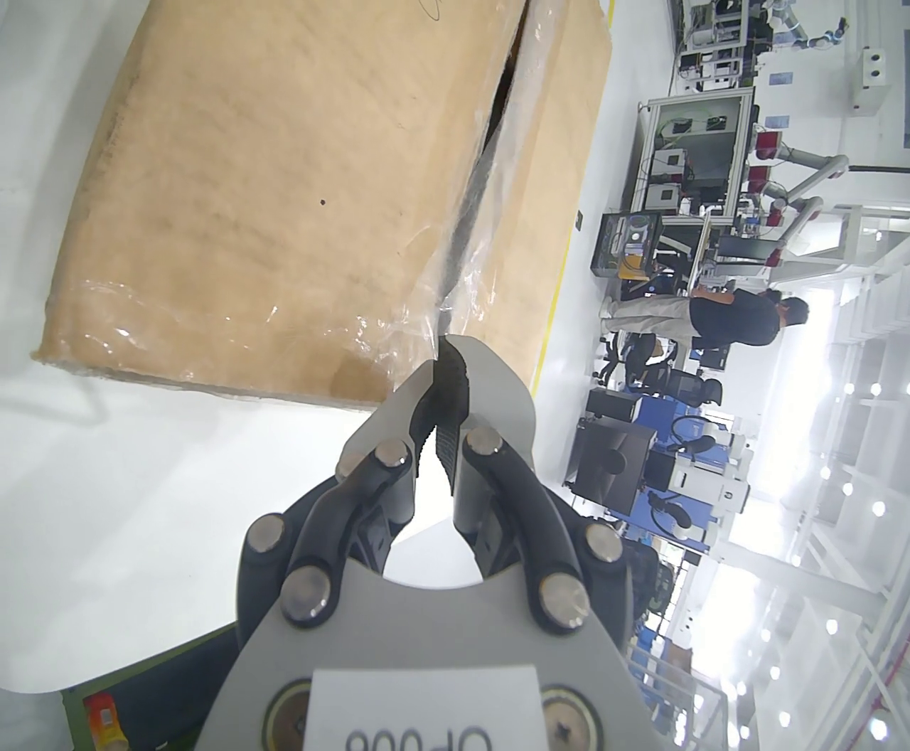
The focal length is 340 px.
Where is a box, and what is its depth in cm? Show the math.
Position in the image: (286, 213)
Endpoints: (97, 130), (453, 227)
Size in pixels = √((453 − 97)² + (227 − 130)²) = 369 px
Real size ≈ 12.4 cm
Depth = focal length × real size / size in pixels = 340 × 12.4 / 369 = 11.4 cm
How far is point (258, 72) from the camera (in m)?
0.09
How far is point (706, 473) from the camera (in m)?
2.95
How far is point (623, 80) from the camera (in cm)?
251.6
